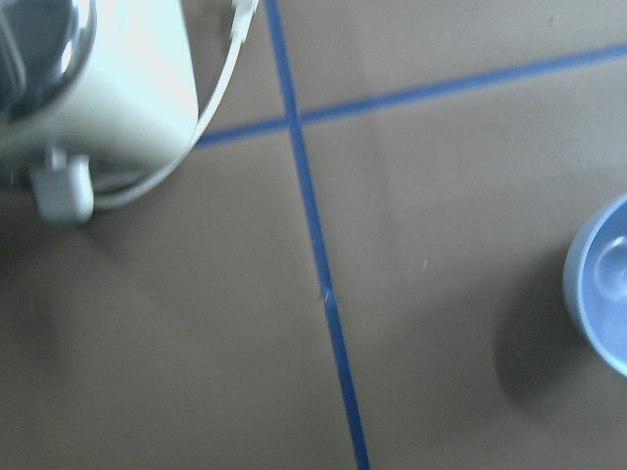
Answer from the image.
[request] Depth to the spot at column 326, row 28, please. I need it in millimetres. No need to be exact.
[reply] 343
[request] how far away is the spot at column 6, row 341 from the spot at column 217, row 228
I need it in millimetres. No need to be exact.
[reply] 185
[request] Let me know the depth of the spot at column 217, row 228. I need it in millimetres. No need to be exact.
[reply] 347
